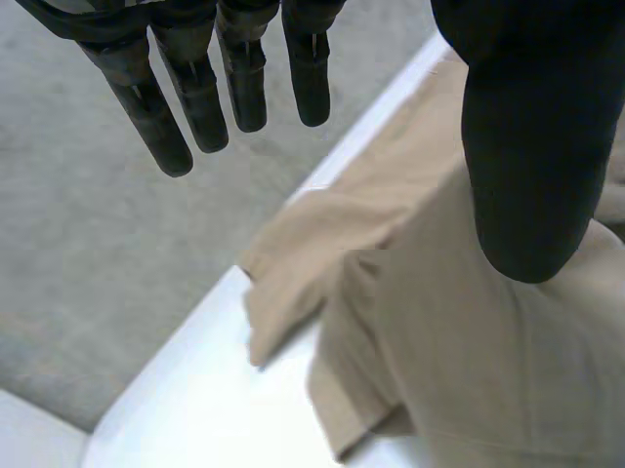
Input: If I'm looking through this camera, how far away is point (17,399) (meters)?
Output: 0.623 meters.
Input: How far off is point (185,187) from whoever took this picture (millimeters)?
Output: 692 millimeters.
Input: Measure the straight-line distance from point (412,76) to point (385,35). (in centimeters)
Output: 12.0 centimeters.
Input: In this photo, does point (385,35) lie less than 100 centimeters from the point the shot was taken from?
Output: Yes.
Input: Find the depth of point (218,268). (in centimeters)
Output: 72.8 centimeters.
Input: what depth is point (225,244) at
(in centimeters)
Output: 72.8 centimeters.
